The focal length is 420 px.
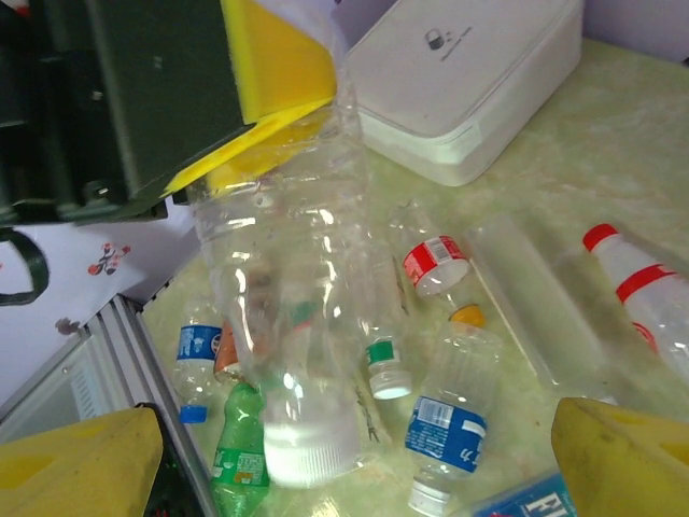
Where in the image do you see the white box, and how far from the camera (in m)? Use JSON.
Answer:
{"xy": [474, 75], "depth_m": 0.456}

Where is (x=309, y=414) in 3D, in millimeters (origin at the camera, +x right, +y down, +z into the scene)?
(-12, 49, 132)

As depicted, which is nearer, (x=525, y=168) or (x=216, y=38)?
(x=216, y=38)

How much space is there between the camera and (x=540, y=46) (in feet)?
1.448

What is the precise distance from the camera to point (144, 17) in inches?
4.10

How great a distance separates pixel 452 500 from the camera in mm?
371

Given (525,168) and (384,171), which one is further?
(384,171)

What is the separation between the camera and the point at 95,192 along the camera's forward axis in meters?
0.112

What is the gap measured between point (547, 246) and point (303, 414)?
38.1 centimetres

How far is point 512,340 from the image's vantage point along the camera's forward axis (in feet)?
1.310

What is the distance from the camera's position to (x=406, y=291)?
1.492 feet

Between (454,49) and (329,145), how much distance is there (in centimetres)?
42.3

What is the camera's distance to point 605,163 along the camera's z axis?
1.469ft

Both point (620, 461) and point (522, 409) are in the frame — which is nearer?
point (620, 461)

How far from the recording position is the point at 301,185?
0.138m

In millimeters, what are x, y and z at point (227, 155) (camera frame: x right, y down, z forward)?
(-35, -30, 123)

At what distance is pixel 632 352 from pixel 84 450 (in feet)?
1.350

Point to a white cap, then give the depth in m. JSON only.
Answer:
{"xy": [309, 458], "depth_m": 0.131}

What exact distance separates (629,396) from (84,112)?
0.413 m
